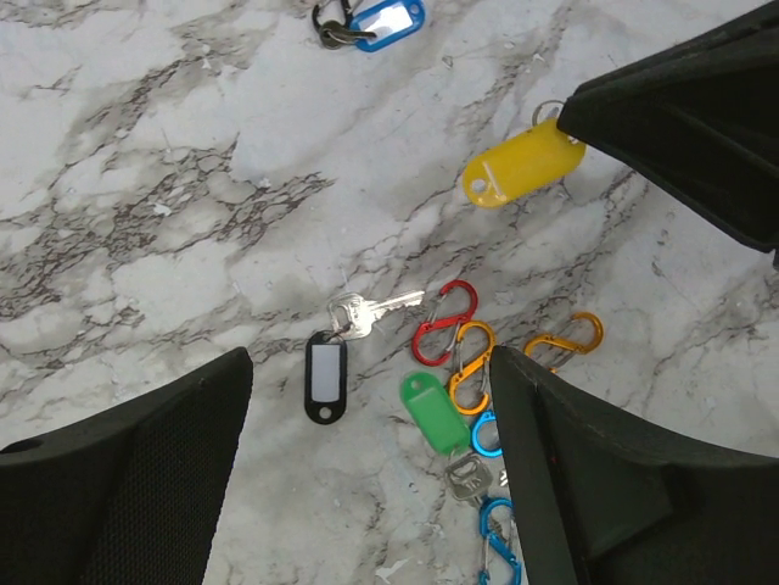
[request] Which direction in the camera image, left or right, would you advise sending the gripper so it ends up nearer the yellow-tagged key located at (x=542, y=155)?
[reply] right
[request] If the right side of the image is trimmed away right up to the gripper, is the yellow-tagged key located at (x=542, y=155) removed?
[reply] yes
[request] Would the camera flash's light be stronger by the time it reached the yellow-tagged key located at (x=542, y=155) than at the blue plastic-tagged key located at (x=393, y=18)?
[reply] yes
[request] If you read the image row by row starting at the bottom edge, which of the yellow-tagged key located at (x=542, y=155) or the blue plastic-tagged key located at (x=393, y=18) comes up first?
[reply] the yellow-tagged key
